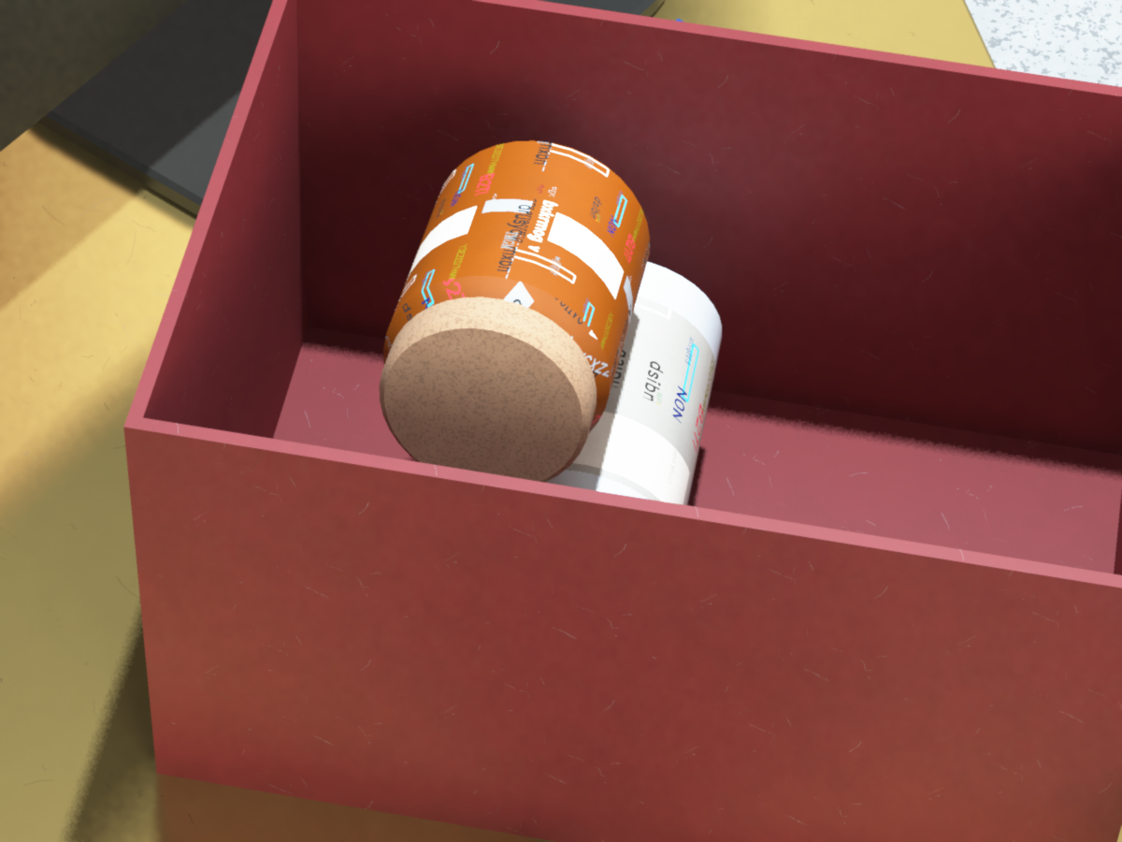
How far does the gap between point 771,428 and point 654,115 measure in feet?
0.46

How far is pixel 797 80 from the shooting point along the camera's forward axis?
1102 mm

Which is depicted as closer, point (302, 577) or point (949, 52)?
point (302, 577)

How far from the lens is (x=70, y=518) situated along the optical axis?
46.30 inches

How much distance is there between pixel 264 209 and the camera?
3.659 feet

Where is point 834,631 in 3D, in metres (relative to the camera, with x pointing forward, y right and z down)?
(0.992, 0.078, 0.060)

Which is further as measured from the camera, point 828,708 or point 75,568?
point 75,568

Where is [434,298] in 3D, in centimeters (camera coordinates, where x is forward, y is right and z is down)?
(103.4, -3.8, -3.6)

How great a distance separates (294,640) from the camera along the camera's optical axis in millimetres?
1042

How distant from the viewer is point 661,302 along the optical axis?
1131 millimetres

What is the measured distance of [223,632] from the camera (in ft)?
3.43

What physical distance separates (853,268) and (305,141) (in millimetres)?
189

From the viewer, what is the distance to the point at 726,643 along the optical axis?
1005 mm

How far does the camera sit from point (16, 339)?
48.37 inches

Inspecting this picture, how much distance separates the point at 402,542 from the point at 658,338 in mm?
160

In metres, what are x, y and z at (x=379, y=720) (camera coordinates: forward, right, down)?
(1.065, -0.056, 0.092)

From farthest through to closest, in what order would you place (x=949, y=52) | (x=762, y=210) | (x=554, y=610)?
(x=949, y=52) → (x=762, y=210) → (x=554, y=610)

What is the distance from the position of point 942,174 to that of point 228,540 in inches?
10.70

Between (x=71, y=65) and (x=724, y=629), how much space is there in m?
0.33

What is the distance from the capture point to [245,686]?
3.492 feet

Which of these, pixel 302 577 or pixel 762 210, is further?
pixel 762 210

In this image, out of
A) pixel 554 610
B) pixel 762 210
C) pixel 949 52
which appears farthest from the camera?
pixel 949 52

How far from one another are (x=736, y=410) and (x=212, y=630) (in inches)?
9.69
